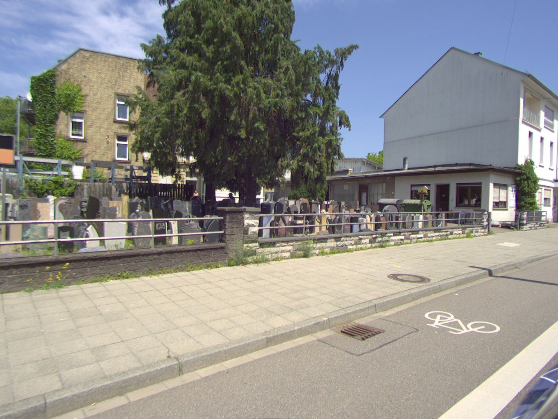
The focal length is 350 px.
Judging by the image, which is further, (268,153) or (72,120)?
(72,120)

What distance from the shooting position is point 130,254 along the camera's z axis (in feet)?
18.8

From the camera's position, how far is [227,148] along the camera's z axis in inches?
558

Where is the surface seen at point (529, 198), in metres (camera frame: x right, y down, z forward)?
(17.13, -0.75, 23.99)

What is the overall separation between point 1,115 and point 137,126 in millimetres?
75095

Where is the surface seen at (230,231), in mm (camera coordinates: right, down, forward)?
(-979, 433, 7002)

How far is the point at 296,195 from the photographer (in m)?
24.2

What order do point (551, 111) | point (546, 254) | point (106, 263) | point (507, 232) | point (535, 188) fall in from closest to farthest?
1. point (106, 263)
2. point (546, 254)
3. point (507, 232)
4. point (535, 188)
5. point (551, 111)

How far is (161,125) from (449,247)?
33.2ft

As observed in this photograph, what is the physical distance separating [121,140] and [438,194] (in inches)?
1111

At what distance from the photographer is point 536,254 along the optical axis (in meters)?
10.5

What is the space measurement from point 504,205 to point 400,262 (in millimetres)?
18858

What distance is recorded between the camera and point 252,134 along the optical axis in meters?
11.2

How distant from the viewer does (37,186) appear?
15.6m

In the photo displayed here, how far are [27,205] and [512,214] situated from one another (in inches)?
1056

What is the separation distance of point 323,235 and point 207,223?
2908 mm

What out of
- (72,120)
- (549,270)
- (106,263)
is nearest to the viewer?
(106,263)

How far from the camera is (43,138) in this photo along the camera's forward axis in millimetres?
24869

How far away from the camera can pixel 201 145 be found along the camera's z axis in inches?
473

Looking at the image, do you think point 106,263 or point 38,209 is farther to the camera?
point 38,209

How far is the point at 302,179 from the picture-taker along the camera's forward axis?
46.8 ft

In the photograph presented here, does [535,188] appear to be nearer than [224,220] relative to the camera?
No

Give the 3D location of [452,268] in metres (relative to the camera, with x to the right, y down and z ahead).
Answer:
(3.83, 1.25, 7.74)
